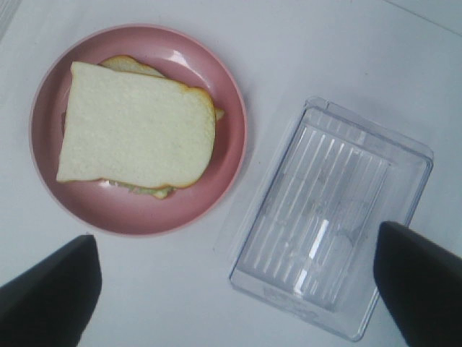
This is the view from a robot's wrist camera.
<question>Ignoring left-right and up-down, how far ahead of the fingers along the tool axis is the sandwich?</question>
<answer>around 21.6 cm</answer>
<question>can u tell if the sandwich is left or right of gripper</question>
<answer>left</answer>
